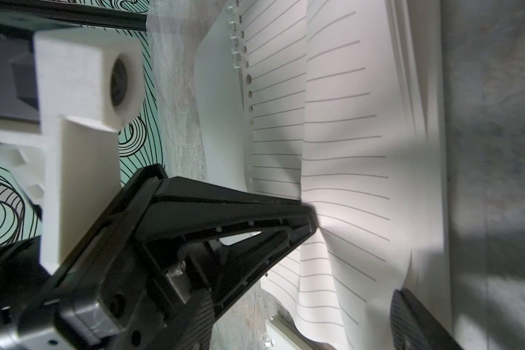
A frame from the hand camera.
What is the distance between the camera and the lined notebook (mm)? 122 mm
is it lined up with the lined notebook within 31 mm or not no
